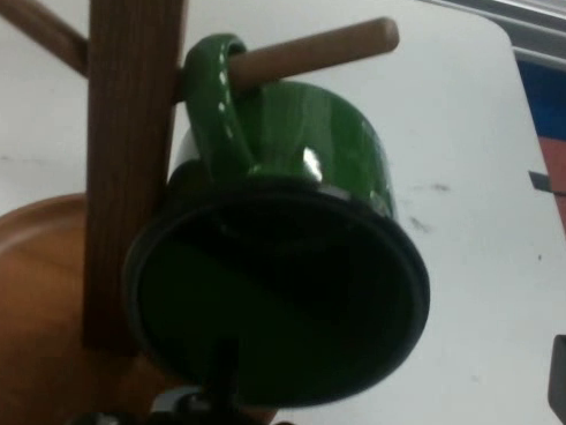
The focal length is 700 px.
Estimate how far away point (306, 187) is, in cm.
17.7
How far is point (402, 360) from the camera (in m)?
0.22
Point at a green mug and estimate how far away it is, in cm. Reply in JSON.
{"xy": [277, 256], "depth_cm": 25.2}
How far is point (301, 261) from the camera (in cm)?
24.9
